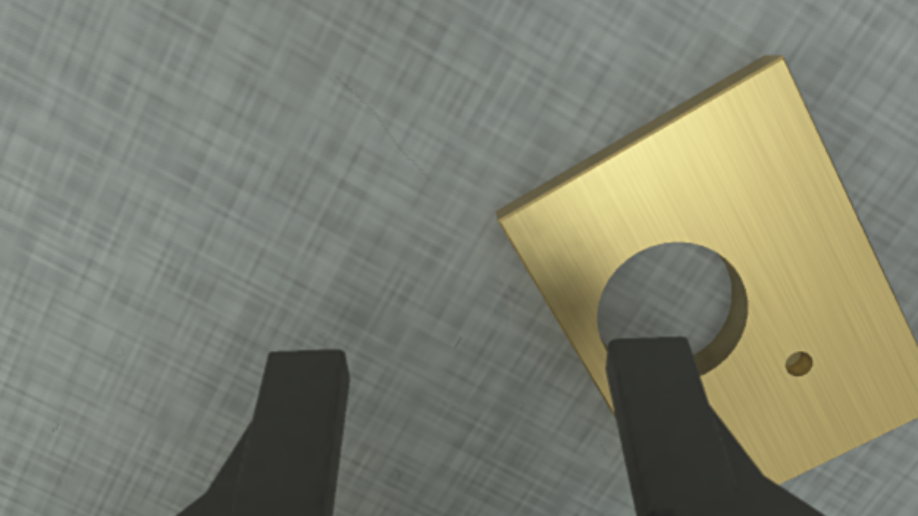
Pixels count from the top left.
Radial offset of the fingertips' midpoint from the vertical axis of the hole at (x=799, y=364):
6.4 cm
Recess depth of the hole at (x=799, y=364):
0.5 cm
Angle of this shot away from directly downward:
15°
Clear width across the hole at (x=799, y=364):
0.5 cm
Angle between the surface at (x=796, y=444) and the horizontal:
0°
